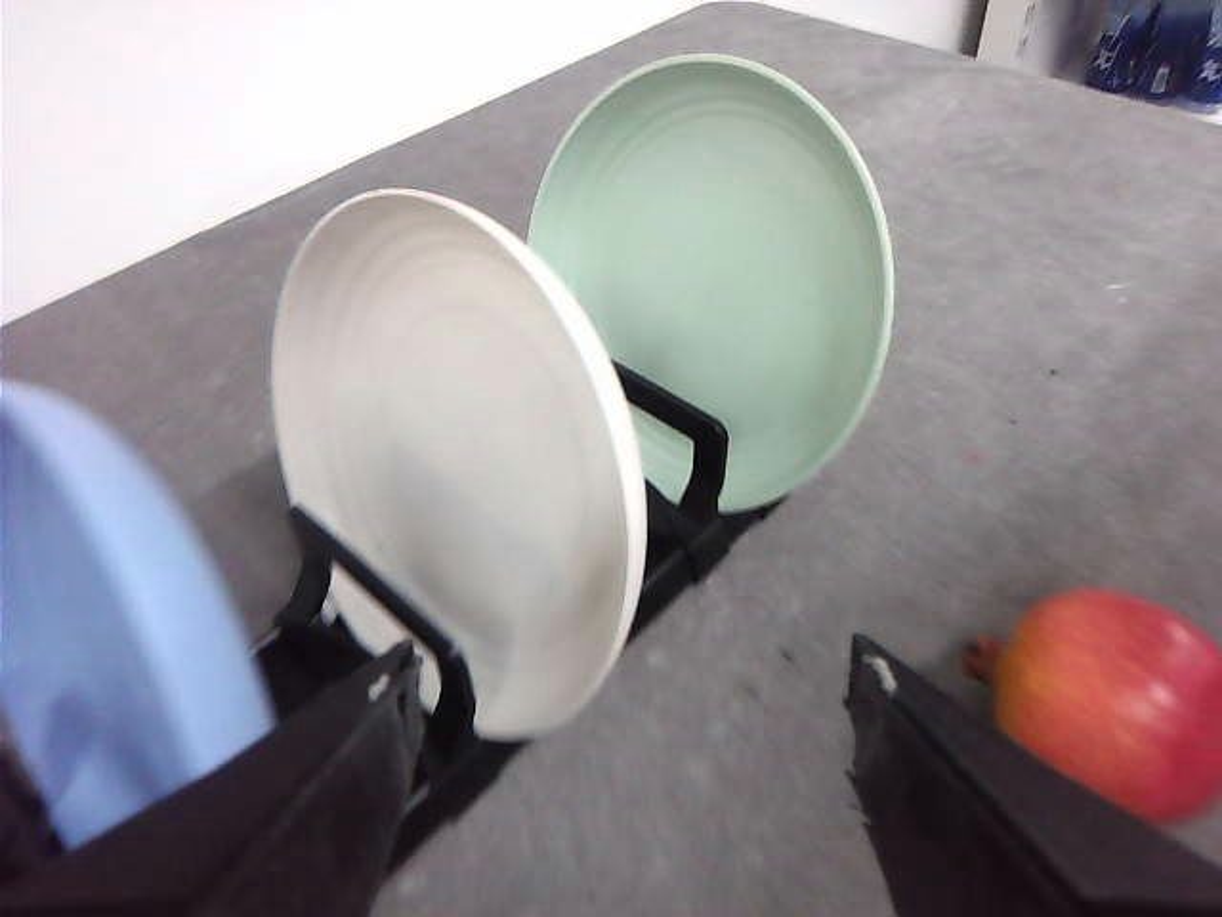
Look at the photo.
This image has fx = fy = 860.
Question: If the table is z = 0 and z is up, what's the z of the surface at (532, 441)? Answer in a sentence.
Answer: Its height is 11.3 centimeters.

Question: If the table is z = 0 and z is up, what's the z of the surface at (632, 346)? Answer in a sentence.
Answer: It's 6.1 centimeters up.

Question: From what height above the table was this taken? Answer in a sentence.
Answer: It's 34.0 centimeters up.

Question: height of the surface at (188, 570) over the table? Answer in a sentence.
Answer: It's 18.1 centimeters up.

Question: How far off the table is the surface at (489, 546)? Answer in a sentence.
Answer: It's 6.5 centimeters up.

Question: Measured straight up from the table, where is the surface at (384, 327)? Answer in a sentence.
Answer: It's 12.4 centimeters up.

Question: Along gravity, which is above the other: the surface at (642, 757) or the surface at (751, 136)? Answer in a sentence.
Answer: The surface at (751, 136) is higher.

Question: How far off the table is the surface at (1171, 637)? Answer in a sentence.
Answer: Its height is 7.5 centimeters.

